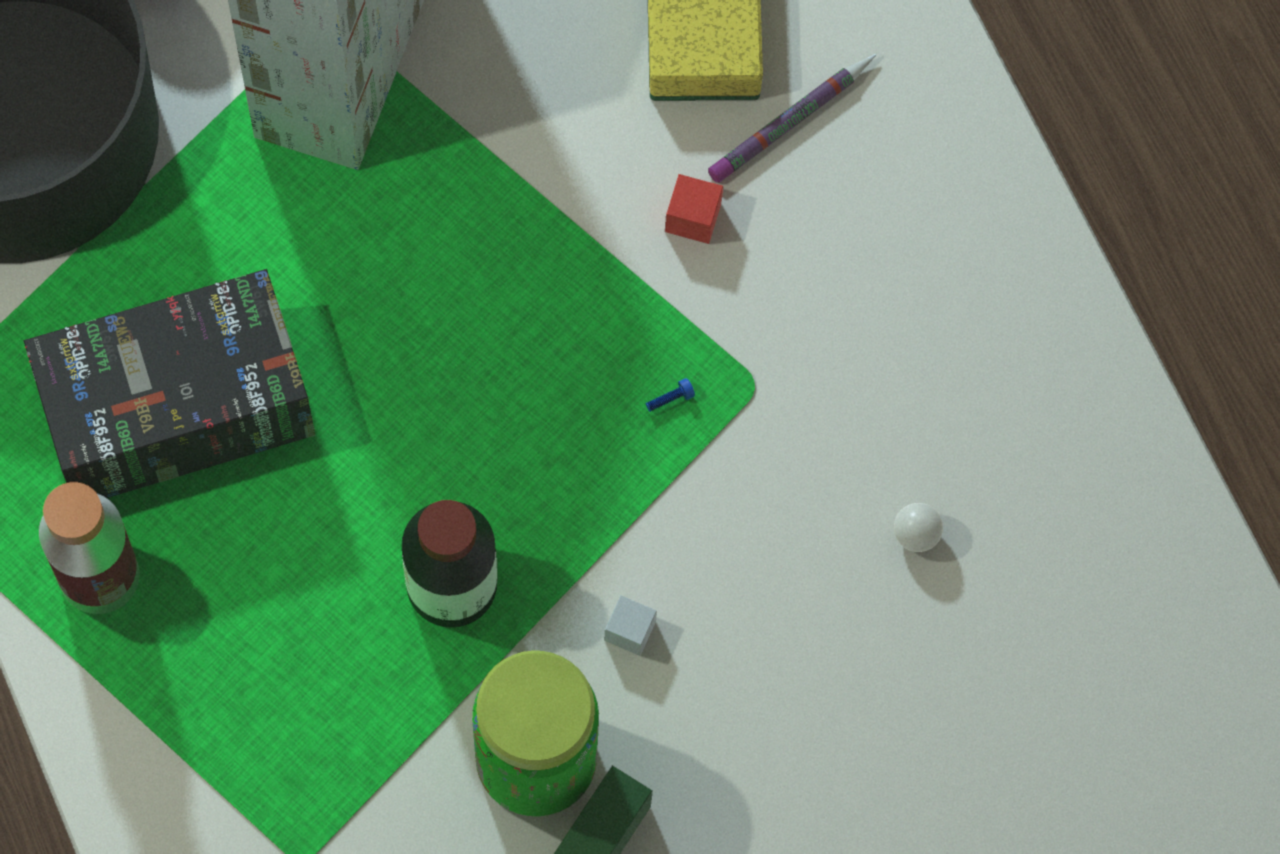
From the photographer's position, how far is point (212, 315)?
1.927 meters

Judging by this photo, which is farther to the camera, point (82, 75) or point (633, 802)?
point (82, 75)

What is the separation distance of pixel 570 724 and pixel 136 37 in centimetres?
47.8

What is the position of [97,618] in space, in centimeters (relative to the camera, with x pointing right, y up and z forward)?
(-29.5, -10.4, 193.4)

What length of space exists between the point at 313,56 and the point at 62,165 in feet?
0.666

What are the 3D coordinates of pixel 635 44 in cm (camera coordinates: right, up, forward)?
(-0.3, 22.1, 205.7)

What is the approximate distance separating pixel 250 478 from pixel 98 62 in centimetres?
26.7

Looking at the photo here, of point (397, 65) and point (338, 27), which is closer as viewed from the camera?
point (338, 27)

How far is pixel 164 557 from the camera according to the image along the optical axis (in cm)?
194.7

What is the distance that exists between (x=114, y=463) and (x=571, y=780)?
0.994 feet

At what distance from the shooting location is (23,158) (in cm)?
201.8

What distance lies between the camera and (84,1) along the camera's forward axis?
2.028 metres

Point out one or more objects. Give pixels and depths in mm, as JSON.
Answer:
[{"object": "ball", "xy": [918, 527], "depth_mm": 1937}, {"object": "bolt", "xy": [672, 395], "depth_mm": 1977}]

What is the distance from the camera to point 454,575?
186.4 cm

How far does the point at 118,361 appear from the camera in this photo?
6.288 ft

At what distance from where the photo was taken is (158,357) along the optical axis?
1.918 m

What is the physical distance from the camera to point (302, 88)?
194.0cm
